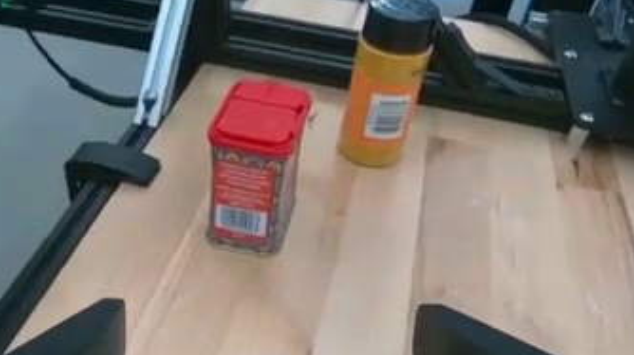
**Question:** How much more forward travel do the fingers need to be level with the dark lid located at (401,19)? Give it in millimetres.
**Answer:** 298 mm

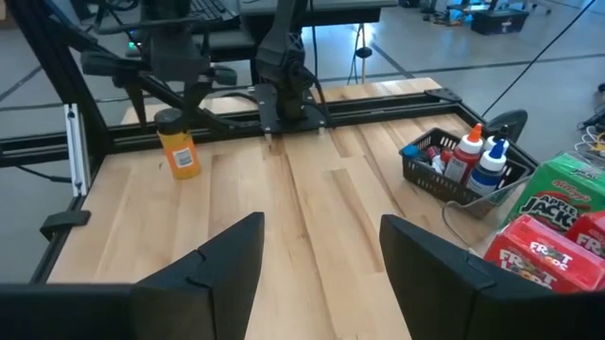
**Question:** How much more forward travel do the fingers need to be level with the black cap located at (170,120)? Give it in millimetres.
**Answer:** 359 mm

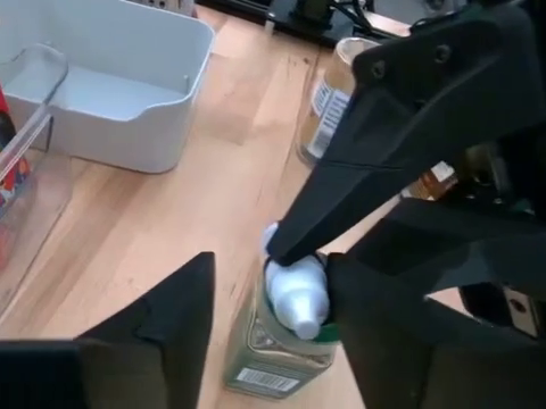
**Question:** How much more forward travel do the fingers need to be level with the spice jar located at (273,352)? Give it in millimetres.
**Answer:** 36 mm

